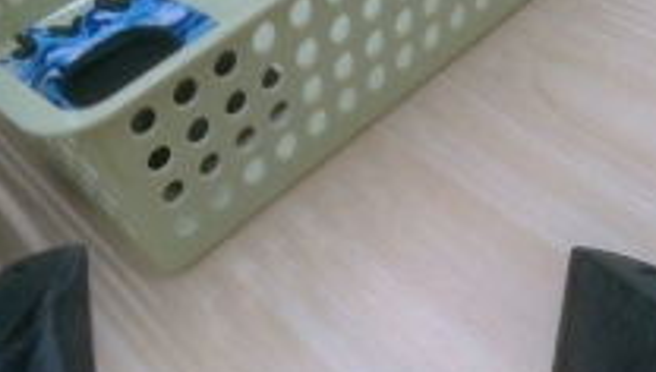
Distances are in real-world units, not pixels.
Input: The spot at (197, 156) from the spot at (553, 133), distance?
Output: Straight-line distance, the spot at (197, 156) to the spot at (553, 133): 134 mm.
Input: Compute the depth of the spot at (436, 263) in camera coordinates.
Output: From the lens, the spot at (436, 263) is about 232 mm away.
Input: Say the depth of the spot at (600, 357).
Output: The camera sees the spot at (600, 357) at a depth of 94 mm.
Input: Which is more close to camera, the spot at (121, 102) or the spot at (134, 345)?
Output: Checking the spot at (121, 102) against the spot at (134, 345), the one with less depth is the spot at (121, 102).
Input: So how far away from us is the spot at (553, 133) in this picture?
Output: The distance between the lens and the spot at (553, 133) is 263 mm.
